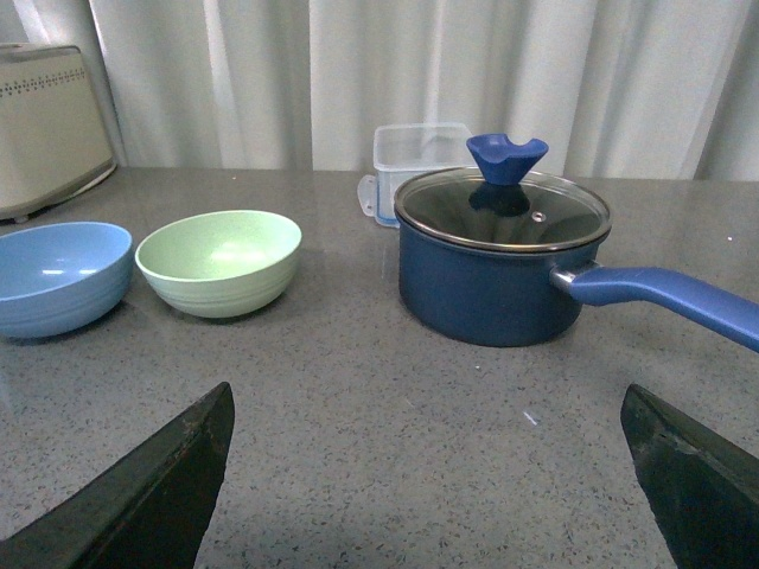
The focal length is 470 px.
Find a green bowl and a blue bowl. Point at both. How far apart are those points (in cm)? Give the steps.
Green bowl: at (219, 263), depth ≈ 45.4 cm
Blue bowl: at (64, 272), depth ≈ 43.1 cm
Offset in the image plane ≈ 13.6 cm
Depth offset = 45.4 − 43.1 = 2.3 cm
Straight-line distance = √(offset in the image plane² + depth offset²) = √(13.6² + 2.3²) = 13.8 cm
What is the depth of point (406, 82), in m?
0.699
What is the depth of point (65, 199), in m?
0.652
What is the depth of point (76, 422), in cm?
30.1
